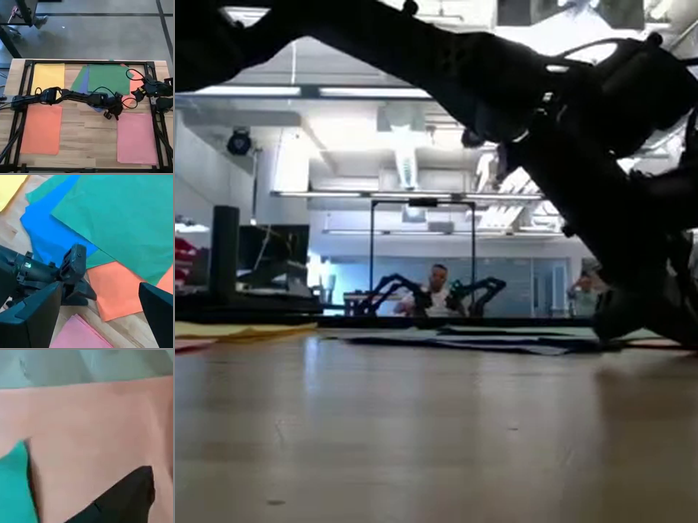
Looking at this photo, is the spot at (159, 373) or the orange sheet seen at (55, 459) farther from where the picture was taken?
orange sheet seen at (55, 459)
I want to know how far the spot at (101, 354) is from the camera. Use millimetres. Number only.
163
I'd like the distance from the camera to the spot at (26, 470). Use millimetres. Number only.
191
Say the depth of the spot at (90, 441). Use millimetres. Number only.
158
